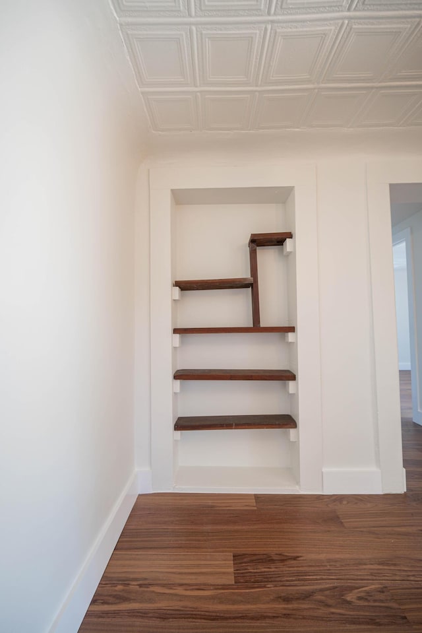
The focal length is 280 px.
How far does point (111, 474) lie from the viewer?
133cm

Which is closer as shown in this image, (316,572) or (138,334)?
(316,572)

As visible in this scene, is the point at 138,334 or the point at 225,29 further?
the point at 138,334

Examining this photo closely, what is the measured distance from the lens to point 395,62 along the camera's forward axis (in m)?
1.20

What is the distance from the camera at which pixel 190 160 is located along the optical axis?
1.82 meters

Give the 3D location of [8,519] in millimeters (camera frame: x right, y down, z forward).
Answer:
(-484, 484, 660)

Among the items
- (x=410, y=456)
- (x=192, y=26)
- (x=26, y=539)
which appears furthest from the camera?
(x=410, y=456)

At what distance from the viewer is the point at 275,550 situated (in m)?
1.28

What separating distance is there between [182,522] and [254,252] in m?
1.65

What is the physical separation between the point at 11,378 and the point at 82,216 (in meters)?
0.66

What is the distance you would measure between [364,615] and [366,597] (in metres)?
0.08

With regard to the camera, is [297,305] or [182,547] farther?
[297,305]

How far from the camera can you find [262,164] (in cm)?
181

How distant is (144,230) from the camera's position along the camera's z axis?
1809 millimetres

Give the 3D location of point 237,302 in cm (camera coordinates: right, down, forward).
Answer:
(19, -10, 201)

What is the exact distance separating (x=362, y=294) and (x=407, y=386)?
4037mm

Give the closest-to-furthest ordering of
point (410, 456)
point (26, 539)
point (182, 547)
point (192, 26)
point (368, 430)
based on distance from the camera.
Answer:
point (26, 539) → point (192, 26) → point (182, 547) → point (368, 430) → point (410, 456)

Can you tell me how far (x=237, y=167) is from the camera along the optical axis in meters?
1.81

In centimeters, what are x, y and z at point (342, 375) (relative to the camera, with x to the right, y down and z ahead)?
(84, 37, 176)

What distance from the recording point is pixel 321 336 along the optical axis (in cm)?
177

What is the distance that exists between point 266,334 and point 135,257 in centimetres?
105

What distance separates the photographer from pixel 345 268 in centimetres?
179

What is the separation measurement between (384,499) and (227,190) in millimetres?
2152
